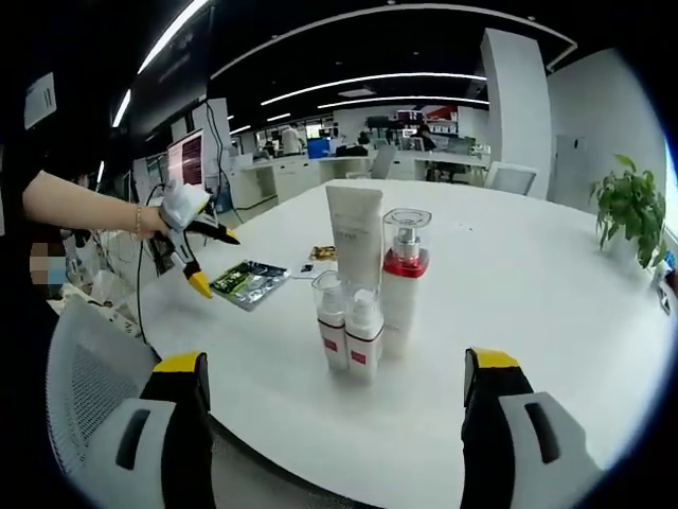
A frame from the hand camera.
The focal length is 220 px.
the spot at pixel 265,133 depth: 5112 millimetres
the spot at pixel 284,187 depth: 3056 millimetres
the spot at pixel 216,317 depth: 337 millimetres
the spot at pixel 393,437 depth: 157 millimetres
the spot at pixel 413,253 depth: 182 millimetres
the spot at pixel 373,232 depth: 194 millimetres
